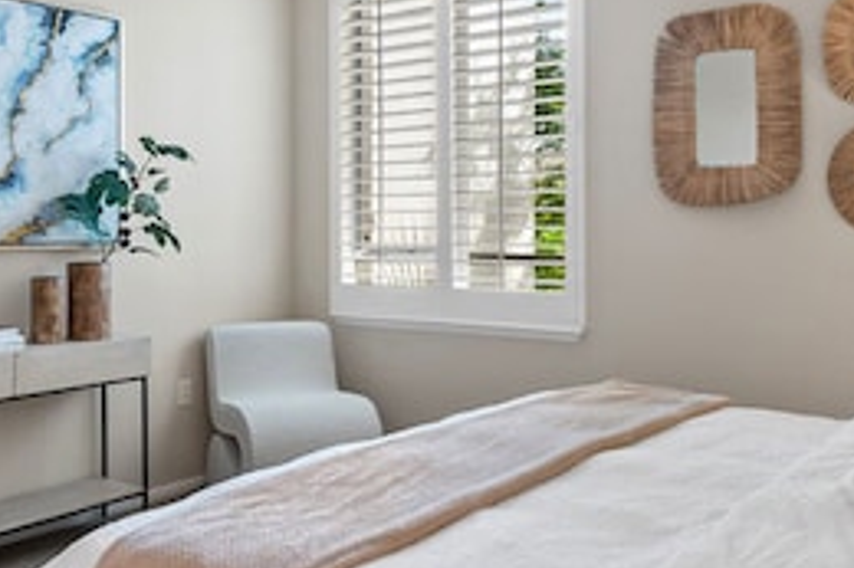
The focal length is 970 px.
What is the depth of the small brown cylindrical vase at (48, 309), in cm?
355.1
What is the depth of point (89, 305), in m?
3.652
